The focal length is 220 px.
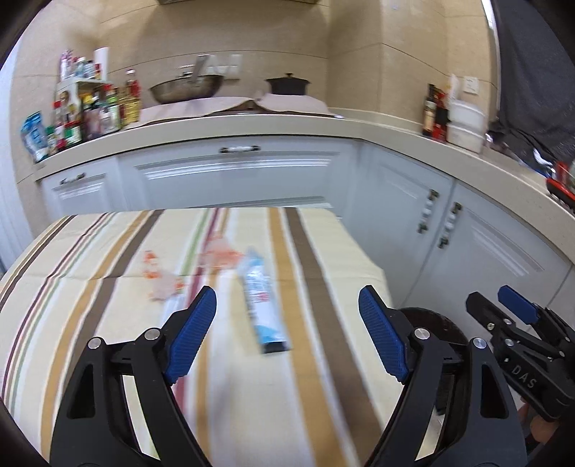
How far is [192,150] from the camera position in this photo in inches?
22.57

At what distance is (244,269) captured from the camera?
0.940 ft

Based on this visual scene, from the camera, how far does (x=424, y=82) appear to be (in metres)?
0.69

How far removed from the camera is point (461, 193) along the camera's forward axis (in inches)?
14.85

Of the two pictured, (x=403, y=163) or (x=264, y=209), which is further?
(x=403, y=163)

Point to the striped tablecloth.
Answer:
[90, 287]

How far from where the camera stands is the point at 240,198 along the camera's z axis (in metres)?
0.70

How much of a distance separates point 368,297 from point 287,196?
66.4 cm

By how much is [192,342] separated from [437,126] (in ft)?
3.46

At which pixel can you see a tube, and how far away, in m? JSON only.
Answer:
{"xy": [262, 298], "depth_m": 0.212}

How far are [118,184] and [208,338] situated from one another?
0.63 metres

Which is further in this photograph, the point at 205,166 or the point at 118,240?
the point at 205,166

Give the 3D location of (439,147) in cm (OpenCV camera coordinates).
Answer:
(33.8, -18.9, 38.6)

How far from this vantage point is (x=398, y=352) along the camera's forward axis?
0.217 feet

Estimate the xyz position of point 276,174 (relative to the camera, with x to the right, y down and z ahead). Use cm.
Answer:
(-4.0, -18.3, 69.2)

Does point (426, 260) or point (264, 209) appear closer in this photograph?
point (264, 209)

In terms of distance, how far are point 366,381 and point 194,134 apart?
2.141 ft

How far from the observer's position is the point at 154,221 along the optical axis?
386mm

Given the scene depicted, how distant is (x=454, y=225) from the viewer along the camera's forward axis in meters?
0.41
